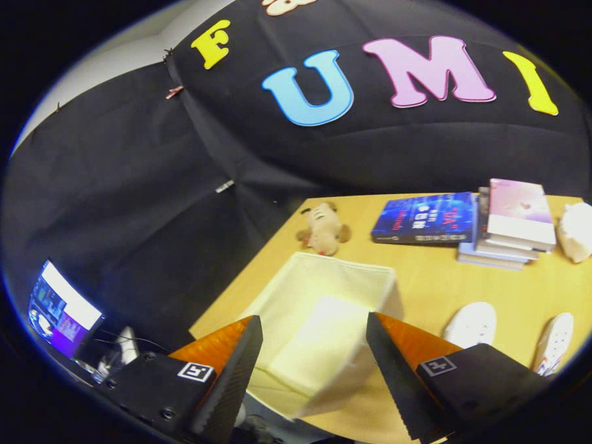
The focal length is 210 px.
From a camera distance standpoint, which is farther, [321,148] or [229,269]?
[229,269]

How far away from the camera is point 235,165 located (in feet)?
3.66

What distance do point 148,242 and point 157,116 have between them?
764 mm

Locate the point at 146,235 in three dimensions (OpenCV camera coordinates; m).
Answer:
(-0.723, 0.060, 0.849)

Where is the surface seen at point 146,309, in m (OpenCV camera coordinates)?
(-0.749, 0.471, 0.774)

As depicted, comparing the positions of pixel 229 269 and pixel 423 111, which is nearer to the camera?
pixel 423 111

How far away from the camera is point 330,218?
655 mm

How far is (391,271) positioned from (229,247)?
40.08 inches

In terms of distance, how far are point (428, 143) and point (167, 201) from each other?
1149 millimetres

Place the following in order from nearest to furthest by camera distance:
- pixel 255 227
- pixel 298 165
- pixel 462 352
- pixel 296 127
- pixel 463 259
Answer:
pixel 462 352 < pixel 463 259 < pixel 296 127 < pixel 298 165 < pixel 255 227

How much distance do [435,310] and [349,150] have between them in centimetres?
67.8

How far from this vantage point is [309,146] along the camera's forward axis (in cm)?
84.1

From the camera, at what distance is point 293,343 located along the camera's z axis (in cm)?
38.4

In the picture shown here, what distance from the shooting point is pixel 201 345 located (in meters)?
0.09

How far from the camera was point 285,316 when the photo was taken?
378 mm

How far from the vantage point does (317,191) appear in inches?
39.43

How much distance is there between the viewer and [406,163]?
0.66 metres

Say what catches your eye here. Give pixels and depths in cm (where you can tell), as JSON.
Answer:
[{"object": "lit monitor screen", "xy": [61, 310]}, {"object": "open storage box", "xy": [322, 315], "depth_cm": 42.2}, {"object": "pale wooden tabletop", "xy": [446, 282], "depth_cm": 34.8}]
